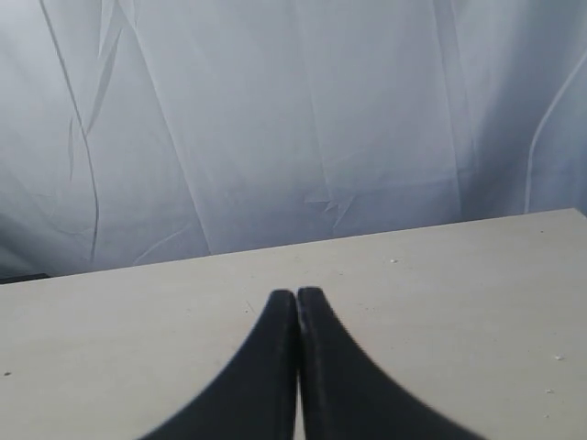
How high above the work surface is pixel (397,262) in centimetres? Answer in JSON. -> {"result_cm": 0.0}
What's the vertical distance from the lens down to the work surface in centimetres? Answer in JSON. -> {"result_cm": 37.7}
